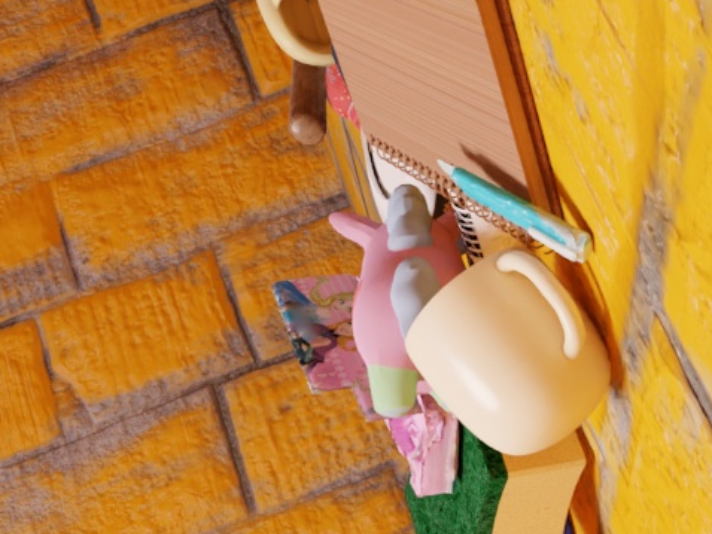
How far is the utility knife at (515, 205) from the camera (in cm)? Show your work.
Opposite edges: (440, 168), (591, 250)
Real size parallel to the image plane ≈ 9.5 cm
Size in the image = √((591 - 440)² + (250 - 168)²) = 172 px
Focal length ≈ 1370 px
Depth = focal length · real size / size in the image = 1370 · 9.5 / 172 = 75.7 cm
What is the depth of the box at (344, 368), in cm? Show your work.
Opposite edges: (296, 279), (445, 493)
Real size parallel to the image plane ≈ 21.1 cm
Size in the image = √((445 - 296)² + (493 - 279)²) = 261 px
Depth = focal length · real size / size in the image = 1370 · 21.1 / 261 = 110.8 cm
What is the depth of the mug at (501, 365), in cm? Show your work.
Opposite edges: (406, 350), (606, 350)
Real size parallel to the image plane ≈ 11.6 cm
Size in the image = 606 - 406 = 200 px
Depth = focal length · real size / size in the image = 1370 · 11.6 / 200 = 79.5 cm
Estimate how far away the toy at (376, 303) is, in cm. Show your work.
Opposite edges: (349, 211), (394, 417)
Real size parallel to the image plane ≈ 15.0 cm
Size in the image = √((394 - 349)² + (417 - 211)²) = 211 px
Depth = focal length · real size / size in the image = 1370 · 15.0 / 211 = 97.4 cm
